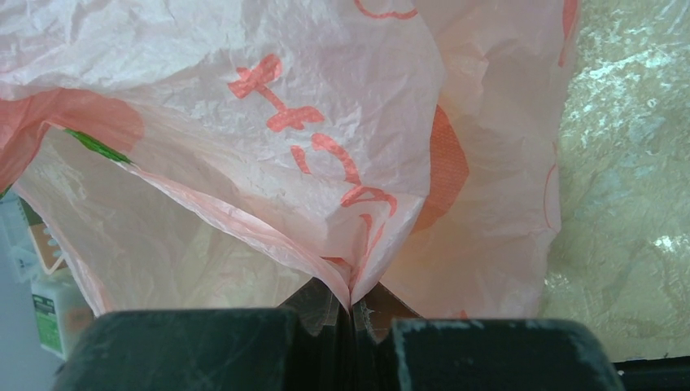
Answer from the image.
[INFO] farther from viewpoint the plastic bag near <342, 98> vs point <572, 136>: point <572, 136>
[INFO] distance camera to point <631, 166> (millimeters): 183
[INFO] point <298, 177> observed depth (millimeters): 133
